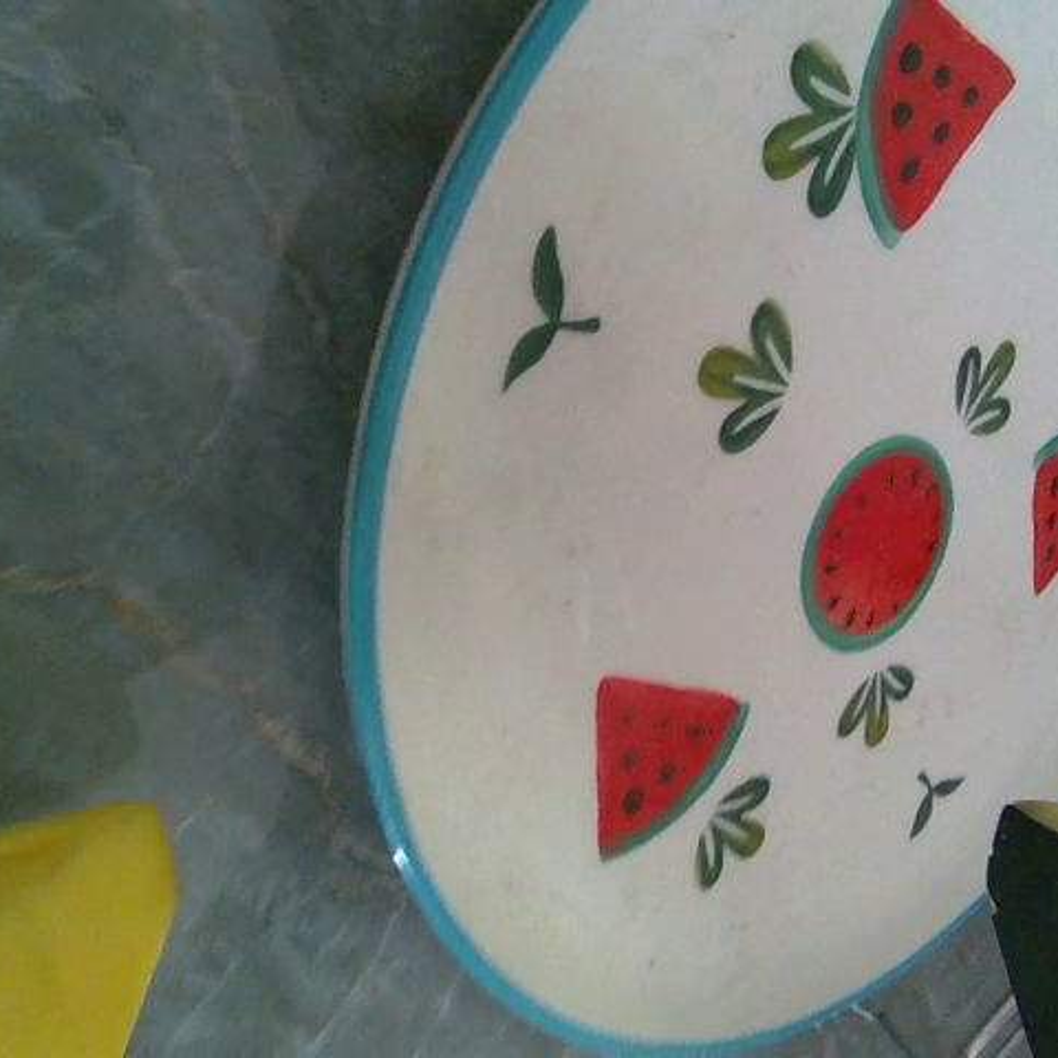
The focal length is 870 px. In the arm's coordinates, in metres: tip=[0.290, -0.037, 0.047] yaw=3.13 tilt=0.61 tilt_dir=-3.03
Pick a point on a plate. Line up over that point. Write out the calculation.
Plate: at (823, 342)
Going straight down, the gripper lands at: (466, 736)
Gap right in the image: about 0.063 m
Gap up in the image: about 0.044 m
Image right, in the arm's axes = (cos(yaw), sin(yaw)) = (cos(3.13), sin(3.13)) = (-1.000, 0.012)
Image up, in the arm's axes = (-sin(yaw), cos(yaw)) = (-0.012, -1.000)
Move = gap right * image right + gap up * image up = 0.063 * (-1.000, 0.012) + 0.044 * (-0.012, -1.000) = (-0.064, -0.043) m
Target = tip + move = (0.290, -0.037) + (-0.064, -0.043) = (0.226, -0.080) m
Distance to move = sqrt((-0.064)^2 + (-0.043)^2) = 0.077 m
Lined up already (within 0.02 m)? 0.077 >= 0.02, so no
